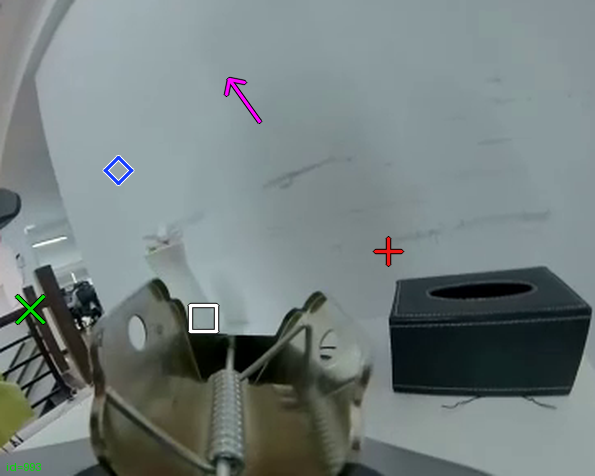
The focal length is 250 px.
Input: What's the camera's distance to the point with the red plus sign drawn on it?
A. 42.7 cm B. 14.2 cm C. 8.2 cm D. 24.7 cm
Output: A
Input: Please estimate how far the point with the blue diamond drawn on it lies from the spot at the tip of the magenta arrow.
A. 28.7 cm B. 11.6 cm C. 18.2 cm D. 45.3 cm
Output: D
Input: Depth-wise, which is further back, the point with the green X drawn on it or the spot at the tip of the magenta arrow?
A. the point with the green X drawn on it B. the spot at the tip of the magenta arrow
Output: A
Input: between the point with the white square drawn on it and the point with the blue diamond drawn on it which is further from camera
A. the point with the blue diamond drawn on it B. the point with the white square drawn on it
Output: A
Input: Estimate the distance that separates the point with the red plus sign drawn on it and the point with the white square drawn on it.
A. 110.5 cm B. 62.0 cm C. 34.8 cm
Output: C
